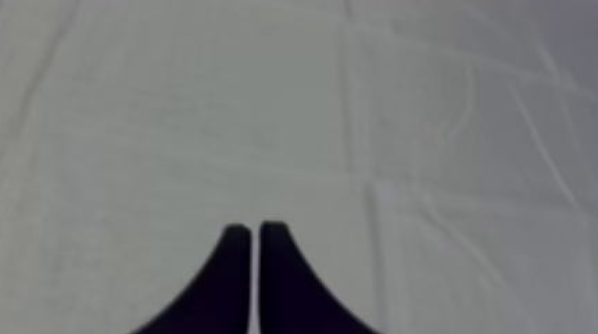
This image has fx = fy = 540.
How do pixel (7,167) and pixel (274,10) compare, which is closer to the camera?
Pixel (7,167), by the look of it.
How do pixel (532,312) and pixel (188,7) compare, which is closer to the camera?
Pixel (532,312), by the look of it.
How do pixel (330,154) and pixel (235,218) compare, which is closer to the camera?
Pixel (235,218), by the look of it.
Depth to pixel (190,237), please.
Close to 29.5 centimetres.
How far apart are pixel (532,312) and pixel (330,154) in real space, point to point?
Somewhere around 17.4 centimetres.
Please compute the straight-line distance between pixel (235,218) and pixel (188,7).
Somewhere around 20.8 centimetres.
